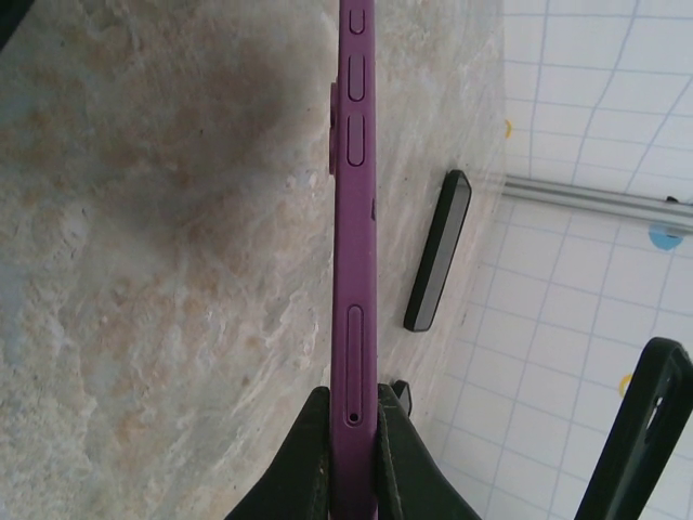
camera to the point at (556, 190) distance pls
(in inches)
Answer:
29 in.
Which one is closer to the lens, the point at (404, 90) or the phone at (354, 271), in this image?
Answer:
The phone at (354, 271).
What is the depth value of the point at (298, 133), in inches?
Answer:
6 in.
Work out how far the point at (629, 254) is from the phone at (354, 271). (in inches)
Answer:
31 in.
What is the direct line distance between the point at (404, 90) and the point at (289, 319), in inches?
Answer:
6 in.
Range to the point at (629, 254), in inches?
Answer:
28 in.
Tell me the distance between the camera and the point at (86, 215). (in inches)
Answer:
4 in.
